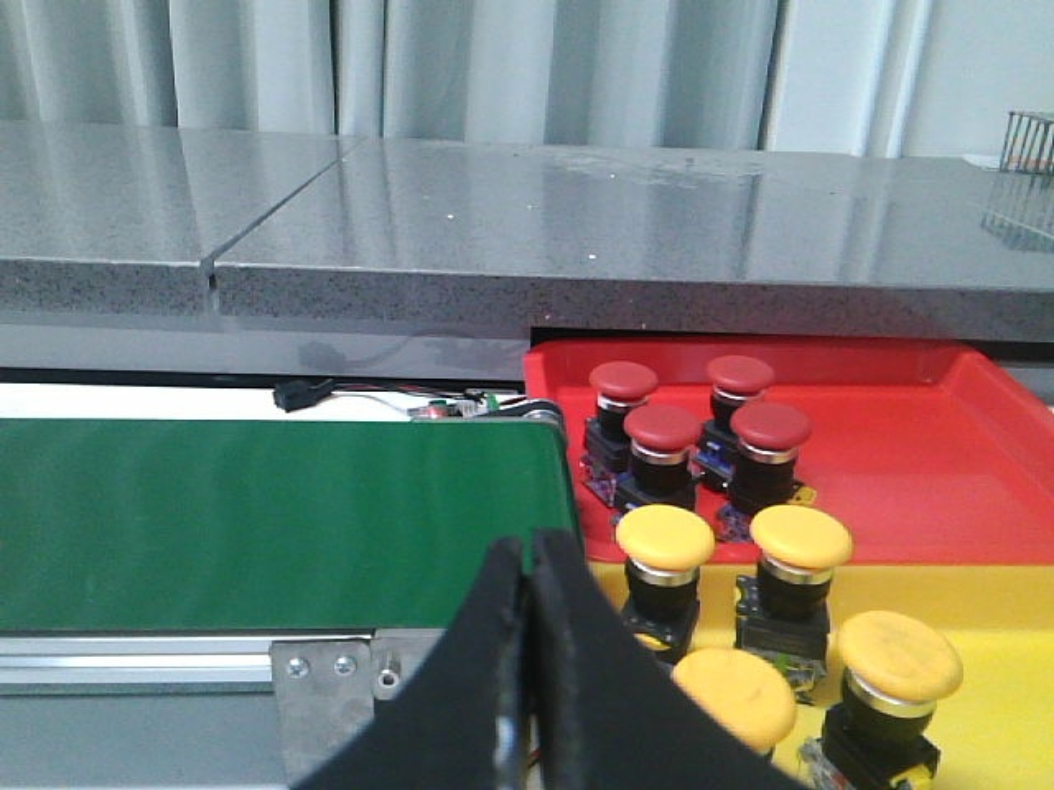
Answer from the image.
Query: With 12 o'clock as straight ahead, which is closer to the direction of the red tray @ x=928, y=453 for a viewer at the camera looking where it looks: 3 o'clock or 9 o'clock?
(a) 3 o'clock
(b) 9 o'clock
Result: a
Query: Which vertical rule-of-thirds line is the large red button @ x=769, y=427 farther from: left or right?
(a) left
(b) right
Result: a
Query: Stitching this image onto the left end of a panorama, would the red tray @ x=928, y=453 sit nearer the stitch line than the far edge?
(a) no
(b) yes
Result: b
